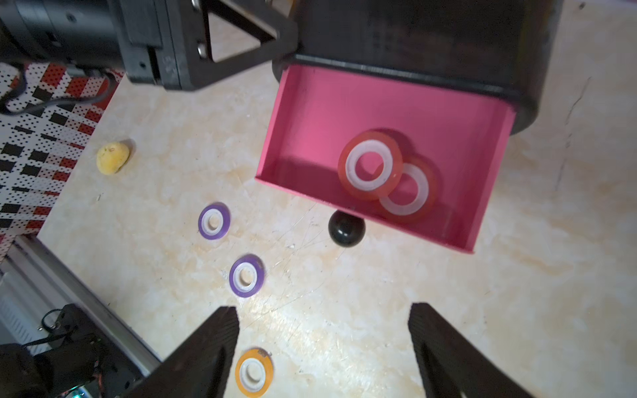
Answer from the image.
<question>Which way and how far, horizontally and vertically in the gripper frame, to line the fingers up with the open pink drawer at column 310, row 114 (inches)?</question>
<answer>left by 0.4 inches, up by 2.3 inches</answer>
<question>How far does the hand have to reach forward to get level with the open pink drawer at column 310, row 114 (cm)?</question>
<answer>~15.9 centimeters</answer>
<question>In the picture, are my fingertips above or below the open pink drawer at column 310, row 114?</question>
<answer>below</answer>
